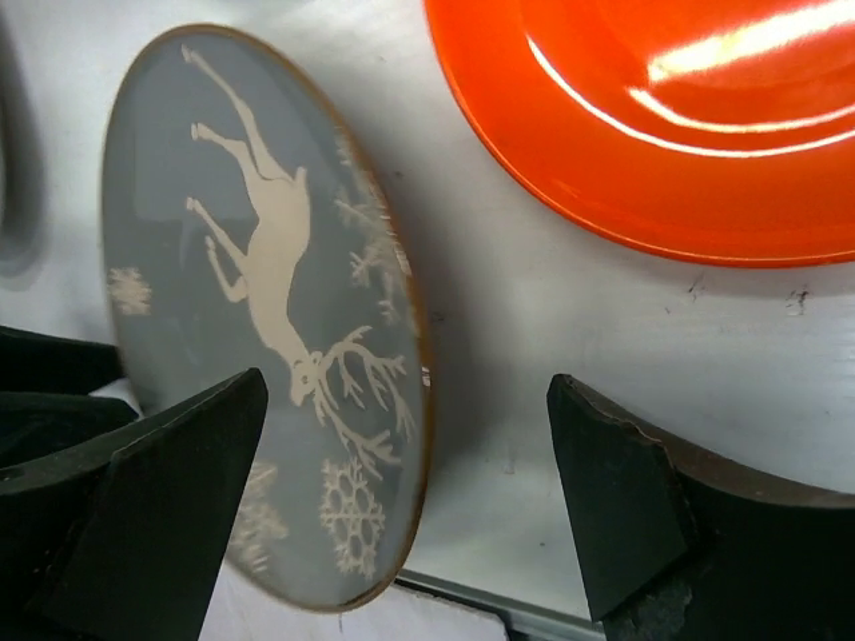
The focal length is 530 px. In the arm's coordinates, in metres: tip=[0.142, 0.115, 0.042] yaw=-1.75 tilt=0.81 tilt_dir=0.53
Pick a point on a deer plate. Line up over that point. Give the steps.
Deer plate: at (266, 334)
Spot straight below the gripper: (458, 358)
Gap right in the picture ≈ -0.079 m
Gap up in the picture ≈ -0.002 m
Picture right, in the arm's axes = (cos(yaw), sin(yaw)) = (cos(-1.75), sin(-1.75)) = (-0.178, -0.984)
Picture up, in the arm's axes = (-sin(yaw), cos(yaw)) = (0.984, -0.178)
Move = gap right × picture right + gap up × picture up = -0.079 × (-0.178, -0.984) + (-0.002) × (0.984, -0.178) = (0.012, 0.078) m
Target = tip + move = (0.142, 0.115) + (0.012, 0.078) = (0.154, 0.193) m
Distance to move = √(0.012² + 0.078²) = 0.079 m
Already lined up (within 0.02 m)? 0.079 ≥ 0.02, so no
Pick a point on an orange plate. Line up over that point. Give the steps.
Orange plate: at (668, 120)
Spot straight below the gripper: (458, 358)
Gap right in the picture ≈ 0.057 m
Gap up in the picture ≈ 0.070 m
Picture right, in the arm's axes = (cos(yaw), sin(yaw)) = (cos(-1.75), sin(-1.75)) = (-0.178, -0.984)
Picture up, in the arm's axes = (-sin(yaw), cos(yaw)) = (0.984, -0.178)
Move = gap right × picture right + gap up × picture up = 0.057 × (-0.178, -0.984) + 0.070 × (0.984, -0.178) = (0.059, -0.069) m
Target = tip + move = (0.142, 0.115) + (0.059, -0.069) = (0.201, 0.046) m
Distance to move = √(0.059² + (-0.069)²) = 0.091 m
Already lined up (within 0.02 m)? 0.091 ≥ 0.02, so no
